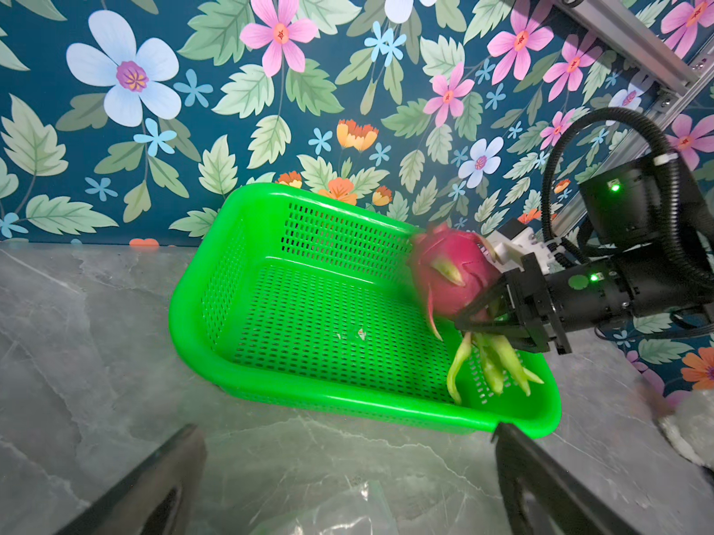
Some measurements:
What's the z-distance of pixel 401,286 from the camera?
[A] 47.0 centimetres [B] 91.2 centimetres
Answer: [A]
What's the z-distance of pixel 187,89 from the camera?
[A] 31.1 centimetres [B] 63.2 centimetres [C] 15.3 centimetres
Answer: [A]
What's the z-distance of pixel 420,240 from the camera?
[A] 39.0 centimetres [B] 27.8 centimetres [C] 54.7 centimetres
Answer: [A]
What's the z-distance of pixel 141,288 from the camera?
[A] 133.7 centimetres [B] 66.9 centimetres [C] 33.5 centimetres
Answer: [C]
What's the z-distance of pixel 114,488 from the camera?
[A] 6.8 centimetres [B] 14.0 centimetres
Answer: [A]
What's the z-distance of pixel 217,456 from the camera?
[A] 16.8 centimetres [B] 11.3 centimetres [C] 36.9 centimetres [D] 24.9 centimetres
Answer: [D]
